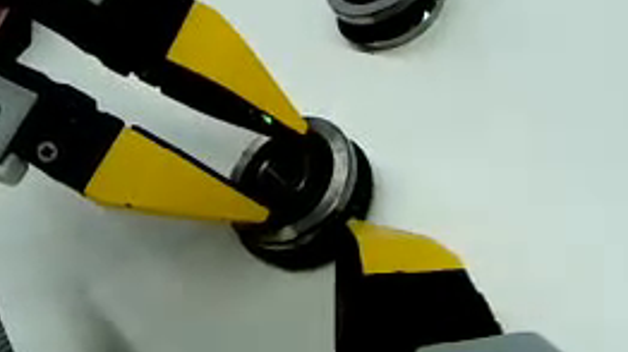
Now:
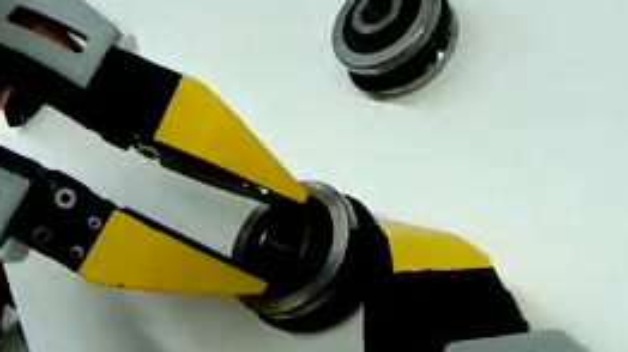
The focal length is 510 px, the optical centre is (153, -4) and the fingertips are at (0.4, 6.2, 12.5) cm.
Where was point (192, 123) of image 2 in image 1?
[204, 46]
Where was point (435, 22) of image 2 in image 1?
out of view
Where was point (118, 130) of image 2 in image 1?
[121, 55]
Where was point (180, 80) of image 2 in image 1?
[193, 4]
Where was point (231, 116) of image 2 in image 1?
[241, 43]
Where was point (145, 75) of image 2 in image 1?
out of view
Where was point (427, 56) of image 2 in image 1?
[415, 14]
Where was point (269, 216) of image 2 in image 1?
[269, 148]
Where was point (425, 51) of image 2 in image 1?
[415, 7]
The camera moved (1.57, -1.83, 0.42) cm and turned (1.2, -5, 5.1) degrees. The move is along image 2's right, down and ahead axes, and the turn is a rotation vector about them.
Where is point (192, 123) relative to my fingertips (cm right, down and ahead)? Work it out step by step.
Same point in image 1: (204, 46)
Lens distortion: small
With the camera's turn undone = (204, 46) rotated by (-1.2, 5, -5.1) degrees = (254, 51)
Parallax in y = 51 − 123 = -72 px
Pixels from centre = 51 − (-4) = 55 px
Depth = (focal length × move down − pixels from centre × move ahead) / parallax = (510 × (-1.83) − 55 × 0.42) / (-72) = (-933.3 − 23.1) / (-72) = -956.4 / (-72) = 13.3 cm
Right of the camera = (x − centre x) × depth / focal length = (192 − 153) × 13.3 / 510 = 1.0 cm
Down from the camera = (y − centre y) × depth / focal length = (123 − (-4)) × 13.3 / 510 = 3.3 cm
From the fingertips = (right, down, depth) − fingertips = (1.0, 3.3, 13.3) − (0.4, 6.2, 12.5) = (0.6, -2.9, 0.8) cm
Between the fingers? no
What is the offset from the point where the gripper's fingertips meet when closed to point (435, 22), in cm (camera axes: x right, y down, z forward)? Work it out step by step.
Same point in image 1: out of view, so can't triangulate
Depth ≈ 13.8 cm
Right of the camera ≈ 8.5 cm
Down from the camera ≈ 0.8 cm
From the fingertips = (right, down, depth) − fingertips = (8.5, 0.8, 13.8) − (0.4, 6.2, 12.5) = (8.1, -5.4, 1.3) cm
Between the fingers? no
